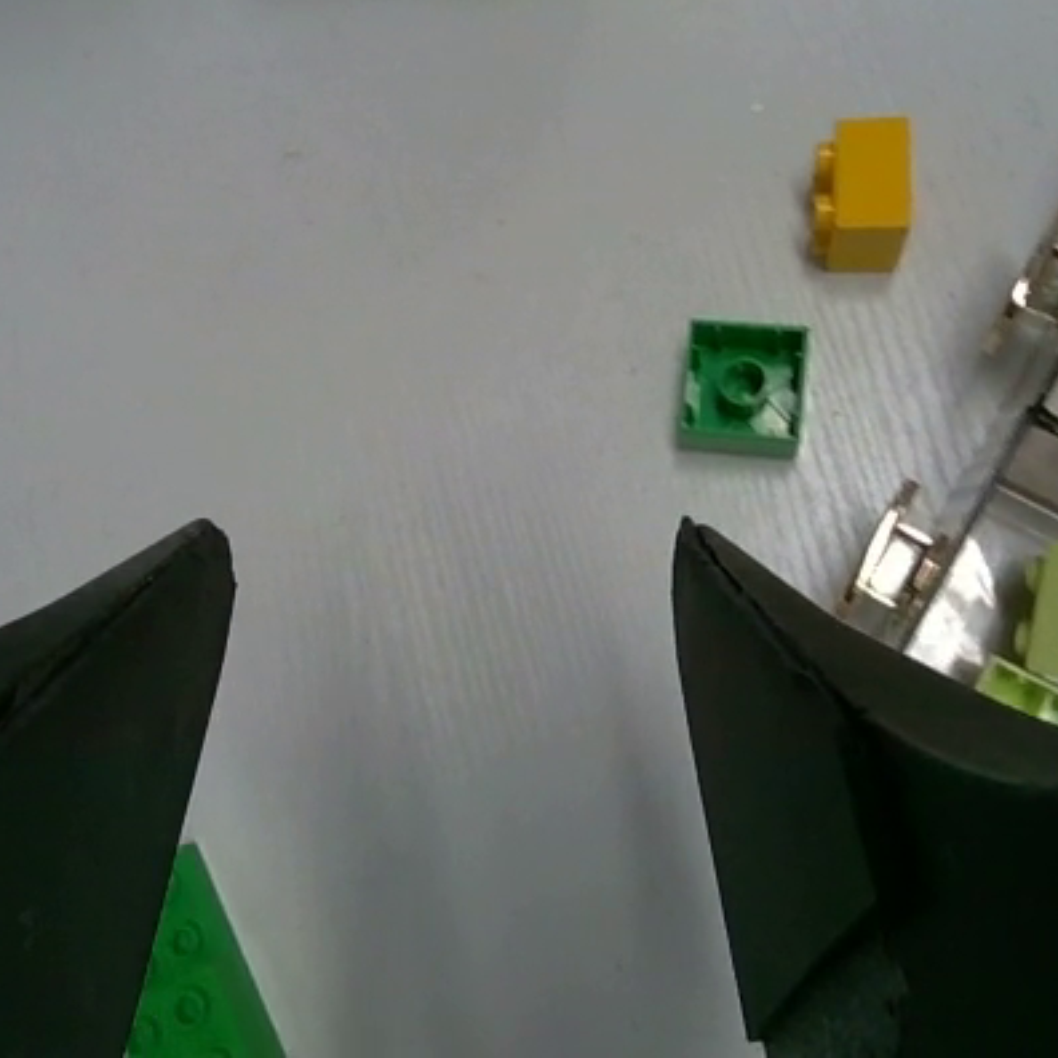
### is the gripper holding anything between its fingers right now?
no, there's nothing between the fingers.

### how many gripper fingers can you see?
there are two gripper fingers in view.

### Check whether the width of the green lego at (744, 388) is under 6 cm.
yes

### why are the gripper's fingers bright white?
they're not white, the gripper's fingers are black.

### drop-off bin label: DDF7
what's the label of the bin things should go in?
it's DDF7

